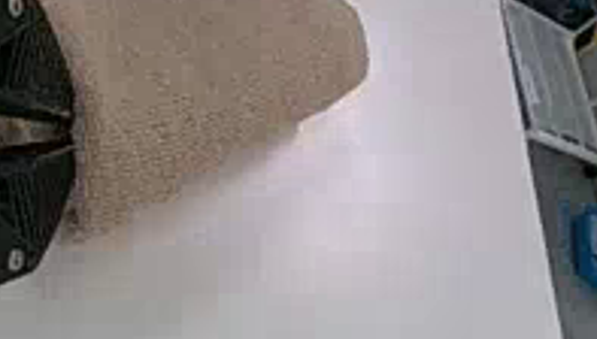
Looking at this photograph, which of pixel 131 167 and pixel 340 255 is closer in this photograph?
pixel 131 167

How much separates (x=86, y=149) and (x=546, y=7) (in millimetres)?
2536

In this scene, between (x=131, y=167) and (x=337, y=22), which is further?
(x=337, y=22)

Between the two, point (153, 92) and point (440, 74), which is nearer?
point (153, 92)

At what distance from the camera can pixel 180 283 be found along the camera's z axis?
0.27m

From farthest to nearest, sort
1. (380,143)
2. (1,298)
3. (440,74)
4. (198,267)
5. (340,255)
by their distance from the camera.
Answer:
1. (440,74)
2. (380,143)
3. (340,255)
4. (198,267)
5. (1,298)

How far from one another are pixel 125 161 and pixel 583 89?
2299 mm

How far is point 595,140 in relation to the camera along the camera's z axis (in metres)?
2.14

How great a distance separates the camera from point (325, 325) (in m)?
0.30

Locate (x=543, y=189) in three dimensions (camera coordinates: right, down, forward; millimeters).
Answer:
(746, 58, 2004)

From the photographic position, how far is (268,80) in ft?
0.97

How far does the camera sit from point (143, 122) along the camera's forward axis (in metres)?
0.24

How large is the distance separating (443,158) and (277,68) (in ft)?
0.47

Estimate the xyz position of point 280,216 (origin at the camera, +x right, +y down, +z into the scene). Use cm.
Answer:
(-0.9, 2.2, 31.1)

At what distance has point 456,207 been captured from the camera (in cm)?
38.7

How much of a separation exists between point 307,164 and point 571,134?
1935 mm

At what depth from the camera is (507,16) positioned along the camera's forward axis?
2.17 m

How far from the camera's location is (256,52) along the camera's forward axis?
296mm

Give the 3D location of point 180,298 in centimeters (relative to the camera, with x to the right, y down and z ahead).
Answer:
(-4.7, 5.1, 26.6)

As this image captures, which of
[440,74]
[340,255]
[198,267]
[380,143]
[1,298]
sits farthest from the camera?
[440,74]

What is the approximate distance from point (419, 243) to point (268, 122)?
0.386ft

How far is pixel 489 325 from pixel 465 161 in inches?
4.03

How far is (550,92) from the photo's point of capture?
2.12 meters
